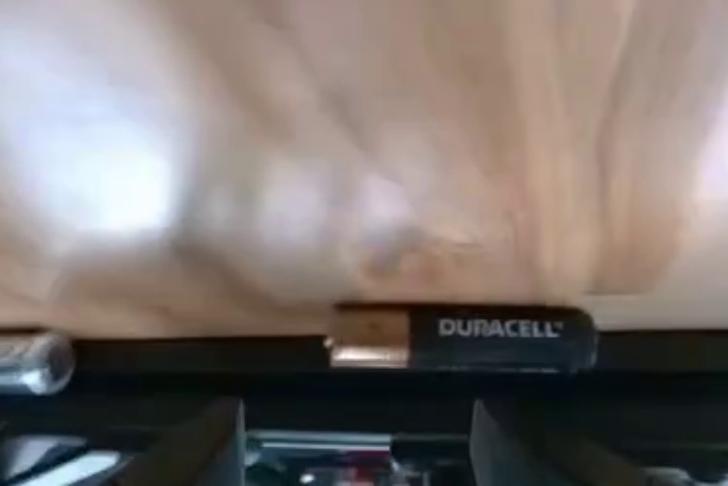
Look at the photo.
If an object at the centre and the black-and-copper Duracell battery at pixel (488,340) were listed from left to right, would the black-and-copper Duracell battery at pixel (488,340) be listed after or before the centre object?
After
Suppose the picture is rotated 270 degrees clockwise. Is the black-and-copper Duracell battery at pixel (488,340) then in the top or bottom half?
Top
